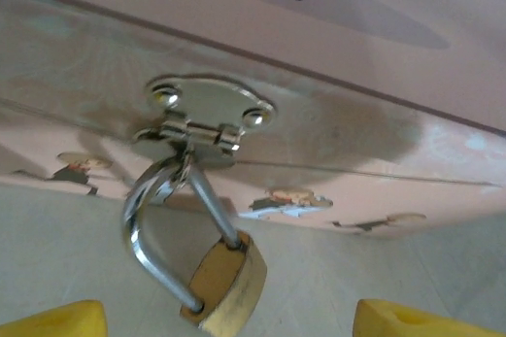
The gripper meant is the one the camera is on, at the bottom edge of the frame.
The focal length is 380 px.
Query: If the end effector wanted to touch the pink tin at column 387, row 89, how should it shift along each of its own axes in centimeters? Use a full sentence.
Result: In gripper coordinates, the offset from the fingertips to the pink tin at column 387, row 89 is 2.8 centimeters to the right, 5.7 centimeters up and 0.1 centimeters back.
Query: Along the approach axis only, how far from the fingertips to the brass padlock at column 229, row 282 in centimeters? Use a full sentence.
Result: Ignoring sideways offset, the brass padlock at column 229, row 282 is ahead of the fingertips along the tool axis by 1.5 centimeters.
